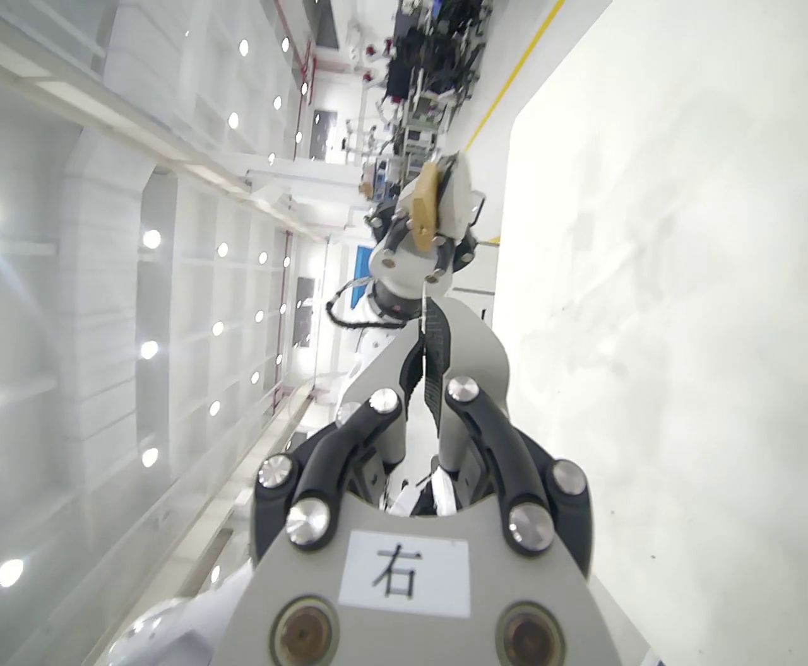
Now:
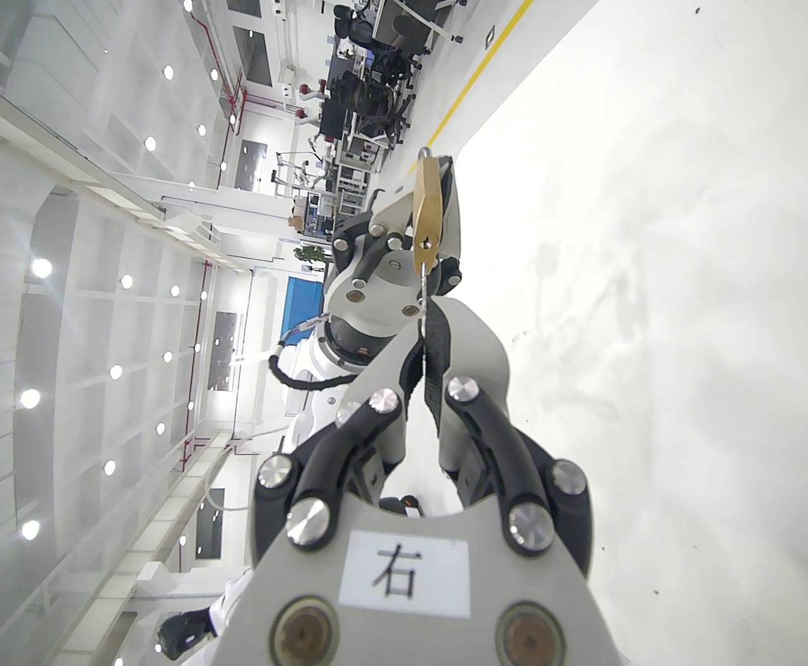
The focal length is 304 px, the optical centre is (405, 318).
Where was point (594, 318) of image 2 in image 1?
[616, 288]
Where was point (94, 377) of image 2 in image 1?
[200, 333]
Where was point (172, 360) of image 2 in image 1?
[262, 319]
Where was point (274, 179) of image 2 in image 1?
[344, 147]
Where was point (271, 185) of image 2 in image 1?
[341, 153]
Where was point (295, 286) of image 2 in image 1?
[363, 254]
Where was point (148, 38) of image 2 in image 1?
[222, 16]
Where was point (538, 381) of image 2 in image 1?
[565, 346]
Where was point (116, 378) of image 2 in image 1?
[217, 334]
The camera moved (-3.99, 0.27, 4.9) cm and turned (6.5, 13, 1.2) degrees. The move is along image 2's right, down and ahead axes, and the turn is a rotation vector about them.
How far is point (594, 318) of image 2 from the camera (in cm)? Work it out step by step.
Match in image 1: (616, 288)
Lens distortion: small
Without the rotation = (616, 288) rotated by (-6.5, -13, -1.2) degrees = (525, 321)
Disparity in x = 525 − 594 = -69 px
Pixels from centre = 525 − 405 = 120 px
Depth = (focal length × move right − pixels from centre × move ahead) ÷ disparity = (304 × (-3.99) − 120 × 4.9) ÷ (-69) = (-1212.96 − 588) ÷ (-69) = -1800.96 ÷ (-69) = 26.1 cm
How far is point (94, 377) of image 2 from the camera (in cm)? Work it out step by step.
Match in image 1: (200, 333)
Lens distortion: too large to triangulate
Estimated depth ≈ 324.8 cm
